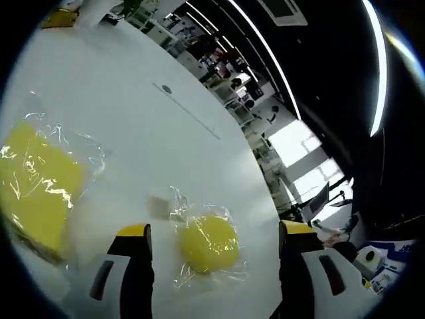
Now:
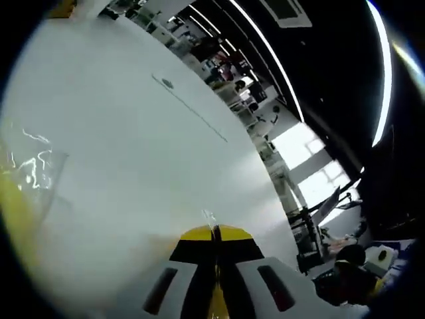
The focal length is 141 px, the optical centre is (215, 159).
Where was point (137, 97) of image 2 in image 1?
[143, 105]
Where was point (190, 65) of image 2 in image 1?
[187, 62]
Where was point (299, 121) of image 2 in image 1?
[296, 118]
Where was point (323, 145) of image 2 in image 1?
[320, 143]
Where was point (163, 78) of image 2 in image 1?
[163, 85]
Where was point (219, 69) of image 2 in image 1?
[216, 67]
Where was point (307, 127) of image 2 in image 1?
[304, 125]
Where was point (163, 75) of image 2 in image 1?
[163, 82]
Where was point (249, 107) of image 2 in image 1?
[245, 105]
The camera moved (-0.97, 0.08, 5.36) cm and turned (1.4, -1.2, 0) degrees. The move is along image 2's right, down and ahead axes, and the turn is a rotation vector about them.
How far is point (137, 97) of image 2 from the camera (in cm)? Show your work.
In image 1: (143, 105)
Lens distortion: too large to triangulate
Depth by eye ≈ 18.2 cm
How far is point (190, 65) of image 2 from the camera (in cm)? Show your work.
In image 1: (187, 62)
Lens distortion: too large to triangulate
Depth by eye ≈ 225.1 cm
